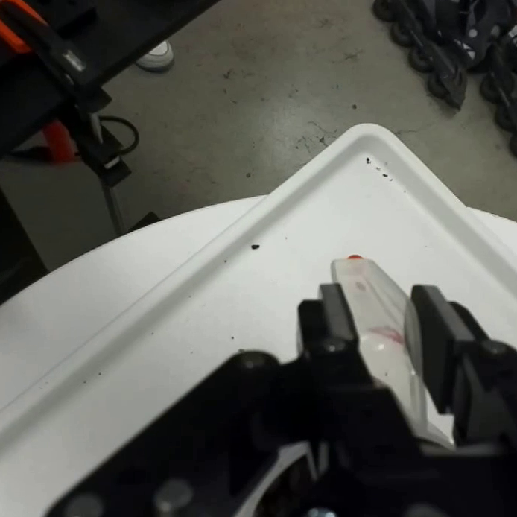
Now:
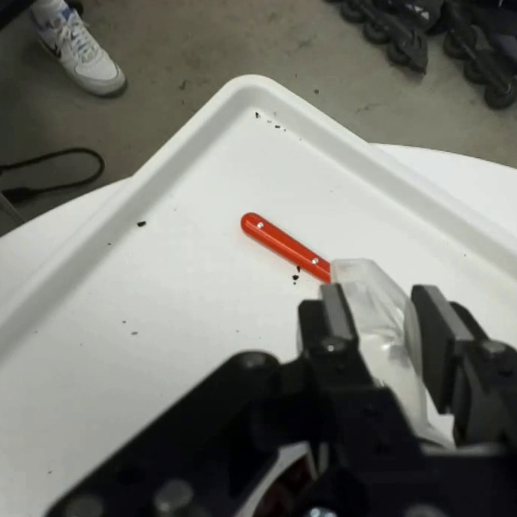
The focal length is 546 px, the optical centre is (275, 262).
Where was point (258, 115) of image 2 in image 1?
[369, 161]
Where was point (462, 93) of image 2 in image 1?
[489, 136]
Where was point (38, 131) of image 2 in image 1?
hidden
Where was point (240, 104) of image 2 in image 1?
[356, 148]
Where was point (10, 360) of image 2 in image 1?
[124, 357]
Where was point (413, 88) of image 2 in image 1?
[445, 121]
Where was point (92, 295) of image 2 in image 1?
[204, 307]
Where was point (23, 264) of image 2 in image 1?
[142, 265]
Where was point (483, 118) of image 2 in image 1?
[504, 163]
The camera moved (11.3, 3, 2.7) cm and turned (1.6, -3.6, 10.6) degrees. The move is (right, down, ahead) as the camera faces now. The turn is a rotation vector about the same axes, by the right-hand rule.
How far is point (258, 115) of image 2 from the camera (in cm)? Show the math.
Match in image 1: (369, 161)
Lens distortion: small
With the camera's turn undone = (369, 161) rotated by (-1.6, 3.6, -10.6) degrees = (385, 157)
Parallax in x = 385 − 258 = 127 px
Pixels from centre = 385 − 275 = 110 px
Depth = (focal length × move right − pixels from centre × move ahead) ÷ parallax = (546 × 11.3 − 110 × 2.7) ÷ 127 = (6169.8 − 297) ÷ 127 = 5872.8 ÷ 127 = 46.2 cm
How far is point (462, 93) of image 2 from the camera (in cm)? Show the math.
Match in image 1: (489, 136)
Lens distortion: small
With the camera's turn undone = (489, 136) rotated by (-1.6, 3.6, -10.6) degrees = (501, 108)
Parallax in x = 501 − 462 = 39 px
Pixels from centre = 501 − 275 = 226 px
Depth = (focal length × move right − pixels from centre × move ahead) ÷ parallax = (546 × 11.3 − 226 × 2.7) ÷ 39 = (6169.8 − 610.2) ÷ 39 = 5559.6 ÷ 39 = 142.6 cm
